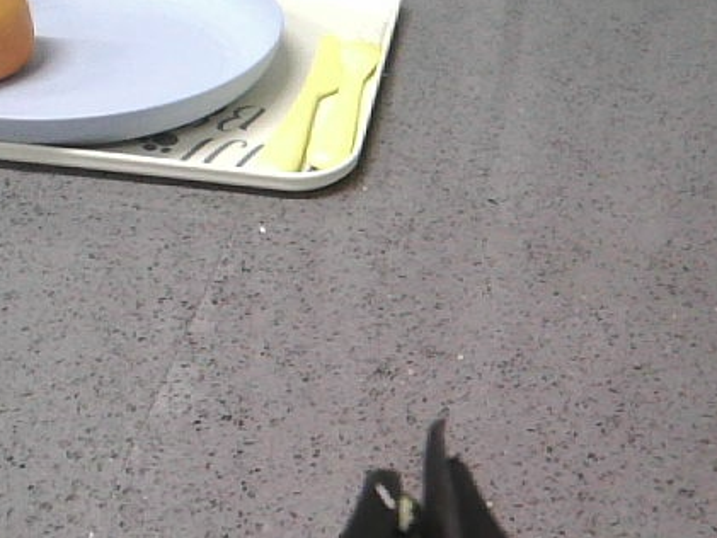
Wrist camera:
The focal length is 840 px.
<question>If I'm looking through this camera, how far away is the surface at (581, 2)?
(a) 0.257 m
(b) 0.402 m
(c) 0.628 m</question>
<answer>c</answer>
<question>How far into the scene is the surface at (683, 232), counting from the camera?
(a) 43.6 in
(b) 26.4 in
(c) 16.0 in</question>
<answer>c</answer>
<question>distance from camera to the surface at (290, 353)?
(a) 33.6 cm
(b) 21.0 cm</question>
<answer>a</answer>
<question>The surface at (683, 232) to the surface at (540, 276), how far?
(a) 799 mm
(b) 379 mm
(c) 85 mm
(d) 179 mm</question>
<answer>c</answer>
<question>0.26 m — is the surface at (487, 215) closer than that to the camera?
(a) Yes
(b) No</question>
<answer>b</answer>
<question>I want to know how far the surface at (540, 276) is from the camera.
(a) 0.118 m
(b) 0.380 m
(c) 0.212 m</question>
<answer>b</answer>
